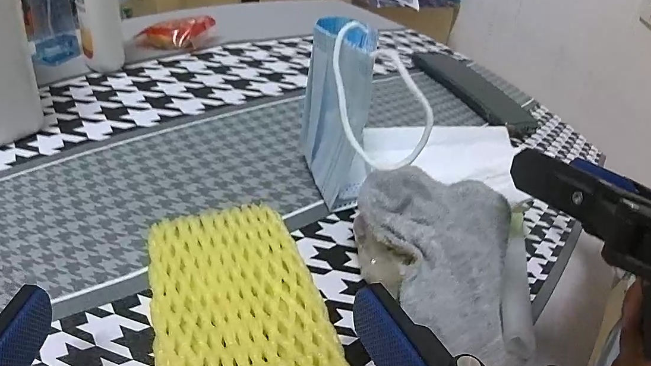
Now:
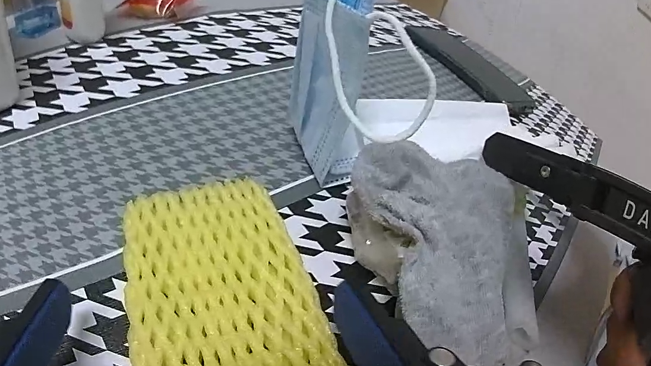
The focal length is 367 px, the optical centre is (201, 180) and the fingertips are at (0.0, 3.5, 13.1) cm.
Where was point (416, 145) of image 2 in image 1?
[419, 169]
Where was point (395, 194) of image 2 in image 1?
[397, 216]
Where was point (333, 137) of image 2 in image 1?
[341, 165]
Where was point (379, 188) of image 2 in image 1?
[383, 211]
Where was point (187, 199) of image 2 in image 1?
[208, 222]
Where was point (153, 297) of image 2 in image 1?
[177, 311]
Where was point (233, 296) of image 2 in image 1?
[250, 310]
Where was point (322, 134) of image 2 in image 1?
[331, 162]
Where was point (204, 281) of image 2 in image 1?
[223, 297]
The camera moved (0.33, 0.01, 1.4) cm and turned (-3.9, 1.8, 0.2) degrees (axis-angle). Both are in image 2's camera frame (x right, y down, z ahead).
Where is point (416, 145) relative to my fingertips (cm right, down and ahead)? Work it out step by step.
Match in image 1: (419, 169)
Lens distortion: large, but it mostly cancels out here
With the camera's turn undone = (419, 169) rotated by (3.9, -1.8, -0.2) degrees = (405, 144)
Disparity in x = 405 - 416 = -11 px
Pixels from centre = 405 - 201 = 204 px
Depth = (focal length * move right - pixels from centre * move ahead) / disparity = (367 * 0.33 - 204 * 1.4) / (-11) = (121.11 - 285.6) / (-11) = -164.49 / (-11) = 15.0 cm
Right of the camera: about 10.1 cm
Down from the camera: about -1.7 cm
From the fingertips = (right, down, depth) - fingertips = (10.1, -1.7, 15.0) - (0.0, 3.5, 13.1) = (10.1, -5.2, 1.9) cm
Between the fingers? no
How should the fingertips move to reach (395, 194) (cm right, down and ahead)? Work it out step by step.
Match in image 1: (397, 216)
Lens distortion: too large to triangulate
Depth by eye: about 13.0 cm
Right of the camera: about 7.7 cm
Down from the camera: about 0.6 cm
From the fingertips = (right, down, depth) - fingertips = (7.7, 0.6, 13.0) - (0.0, 3.5, 13.1) = (7.7, -2.9, -0.1) cm
Between the fingers? no
